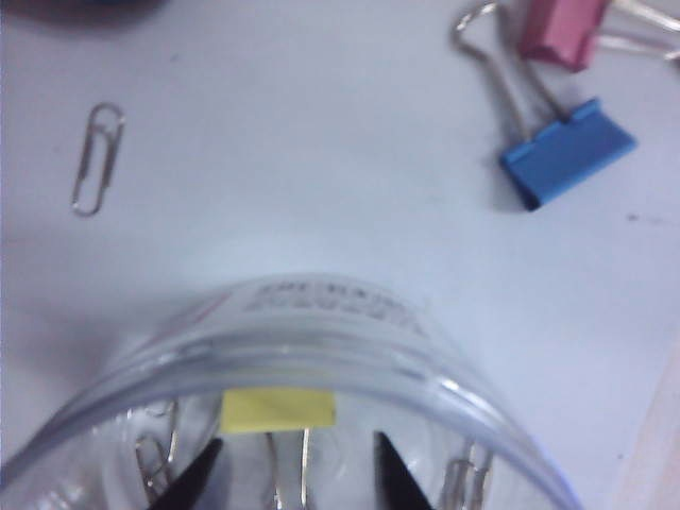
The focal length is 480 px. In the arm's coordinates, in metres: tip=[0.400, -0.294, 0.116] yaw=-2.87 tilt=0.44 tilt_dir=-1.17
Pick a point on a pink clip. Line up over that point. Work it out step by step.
Pink clip: at (560, 29)
Spot straight below the gripper: (314, 412)
Offset right in the picture ≈ 0.053 m
Offset up in the picture ≈ 0.089 m
Picture right, in the arm's axes = (cos(yaw), sin(yaw)) = (cos(-2.87), sin(-2.87)) = (-0.963, -0.268)
Picture up, in the arm's axes = (-sin(yaw), cos(yaw)) = (0.268, -0.963)
Move = offset right × picture right + offset up × picture up = 0.053 × (-0.963, -0.268) + 0.089 × (0.268, -0.963) = (-0.027, -0.100) m
Goal = tip + move = (0.400, -0.294) + (-0.027, -0.100) = (0.373, -0.394) m
Length of the move = √((-0.027)² + (-0.100)²) = 0.104 m
Already lined up (within 0.02 m)? 0.104 ≥ 0.02, so no
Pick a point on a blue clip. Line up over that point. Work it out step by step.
Blue clip: at (581, 142)
Spot straight below the gripper: (314, 412)
Offset right in the picture ≈ 0.061 m
Offset up in the picture ≈ 0.065 m
Picture right, in the arm's axes = (cos(yaw), sin(yaw)) = (cos(-2.87), sin(-2.87)) = (-0.963, -0.268)
Picture up, in the arm's axes = (-sin(yaw), cos(yaw)) = (0.268, -0.963)
Move = offset right × picture right + offset up × picture up = 0.061 × (-0.963, -0.268) + 0.065 × (0.268, -0.963) = (-0.041, -0.079) m
Goal = tip + move = (0.400, -0.294) + (-0.041, -0.079) = (0.359, -0.373) m
Length of the move = √((-0.041)² + (-0.079)²) = 0.089 m
Already lined up (within 0.02 m)? 0.089 ≥ 0.02, so no
